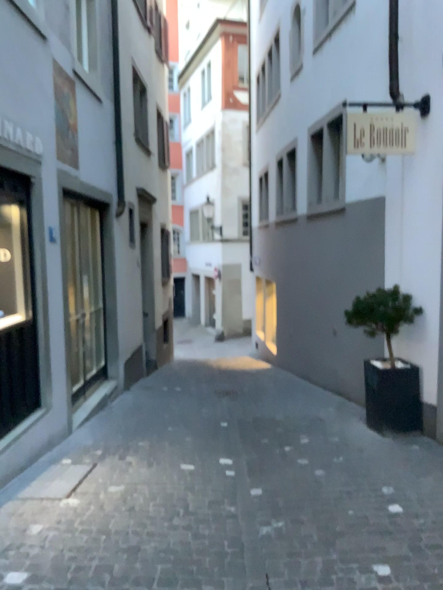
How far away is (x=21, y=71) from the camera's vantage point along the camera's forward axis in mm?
4180

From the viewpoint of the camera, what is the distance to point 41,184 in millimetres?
4473

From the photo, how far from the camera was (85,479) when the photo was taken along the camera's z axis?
12.0 feet

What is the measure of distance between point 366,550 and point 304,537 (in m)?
0.35

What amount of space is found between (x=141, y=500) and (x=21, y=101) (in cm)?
327

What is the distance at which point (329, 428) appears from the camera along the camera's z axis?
496 centimetres

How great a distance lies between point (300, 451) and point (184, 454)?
100 cm

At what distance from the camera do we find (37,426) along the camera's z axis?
14.2ft

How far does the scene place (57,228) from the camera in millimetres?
4793

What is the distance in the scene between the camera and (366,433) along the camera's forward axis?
187 inches

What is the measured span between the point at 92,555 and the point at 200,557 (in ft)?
1.85

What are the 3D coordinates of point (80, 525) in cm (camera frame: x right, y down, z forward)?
(-82, 139, 292)

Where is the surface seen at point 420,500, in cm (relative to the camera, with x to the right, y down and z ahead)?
(129, 137, 322)

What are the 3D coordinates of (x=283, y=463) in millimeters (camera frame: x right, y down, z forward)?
(515, 1424, 4062)

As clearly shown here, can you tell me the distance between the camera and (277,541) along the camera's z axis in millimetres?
2758

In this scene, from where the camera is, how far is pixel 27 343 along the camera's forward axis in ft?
14.2
